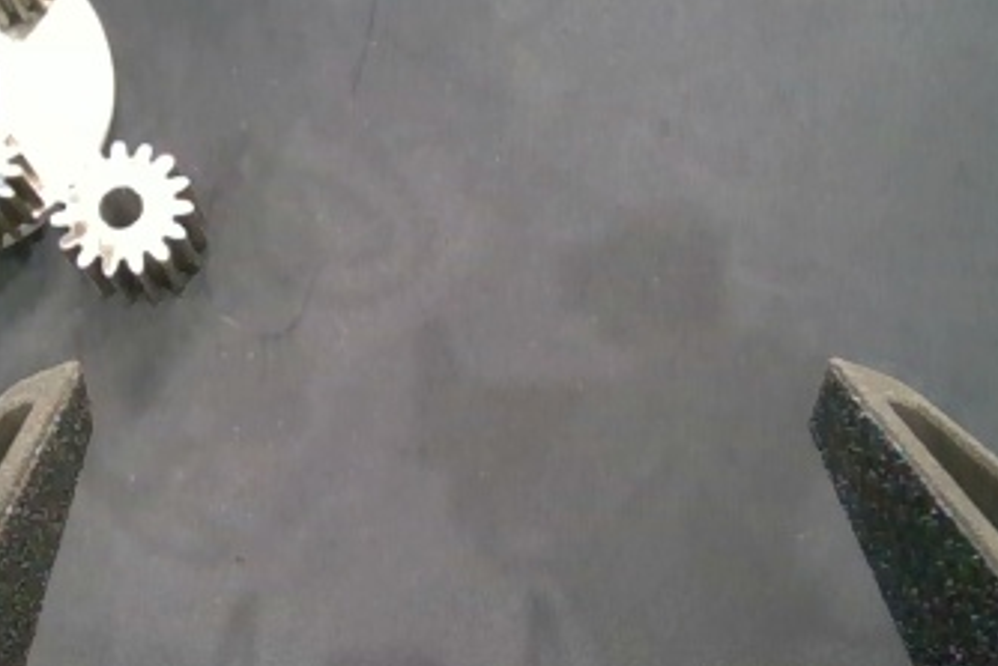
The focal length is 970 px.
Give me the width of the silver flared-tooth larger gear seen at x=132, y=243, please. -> 0.052 metres.
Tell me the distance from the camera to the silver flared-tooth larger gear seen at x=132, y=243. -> 0.346 metres.
